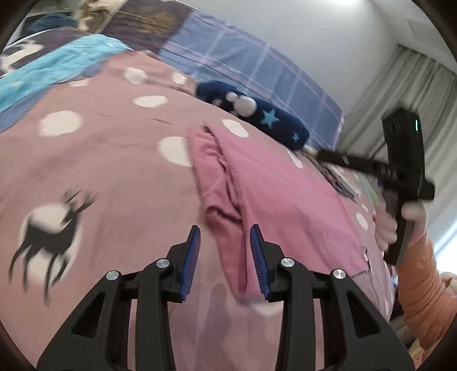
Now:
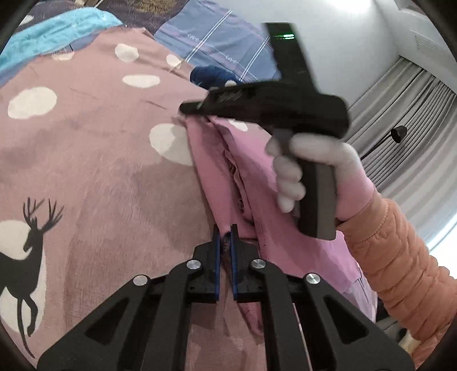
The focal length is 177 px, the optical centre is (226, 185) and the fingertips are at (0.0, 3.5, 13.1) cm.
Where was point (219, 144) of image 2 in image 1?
[218, 149]
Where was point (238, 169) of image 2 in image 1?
[229, 169]
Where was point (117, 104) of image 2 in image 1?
[131, 121]
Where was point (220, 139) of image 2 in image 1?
[219, 146]
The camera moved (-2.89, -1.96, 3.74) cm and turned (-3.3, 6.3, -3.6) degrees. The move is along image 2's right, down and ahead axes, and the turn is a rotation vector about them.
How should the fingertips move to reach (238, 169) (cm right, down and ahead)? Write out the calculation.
In image 1: (229, 169)
Lens distortion: small
With the camera's turn undone = (229, 169) rotated by (3.3, -6.3, 3.6) degrees = (211, 158)
Disparity in x = 211 - 238 = -27 px
Pixels from centre = 211 - 226 = -15 px
Depth = (focal length * move right - pixels from centre * move ahead) / disparity = (177 * (-2.89) - (-15) * 3.74) / (-27) = (-511.53 - (-56.1)) / (-27) = -455.43 / (-27) = 16.9 cm
Right of the camera = (x - centre x) * depth / focal length = (238 - 226) * 16.9 / 177 = 1.1 cm
Down from the camera = (y - centre y) * depth / focal length = (169 - 185) * 16.9 / 177 = -1.5 cm
From the fingertips = (right, down, depth) - fingertips = (1.1, -1.5, 16.9) - (0.0, 3.5, 13.1) = (1.1, -5.0, 3.8) cm
Is that point where the fingertips would close? no
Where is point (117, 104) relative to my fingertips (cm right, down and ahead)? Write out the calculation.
In image 1: (131, 121)
Lens distortion: too large to triangulate
Estimated depth ~ 16.3 cm
Right of the camera ~ -12.9 cm
Down from the camera ~ -9.7 cm
From the fingertips = (right, down, depth) - fingertips = (-12.9, -9.7, 16.3) - (0.0, 3.5, 13.1) = (-12.9, -13.2, 3.2) cm
Is that point where the fingertips would close? no
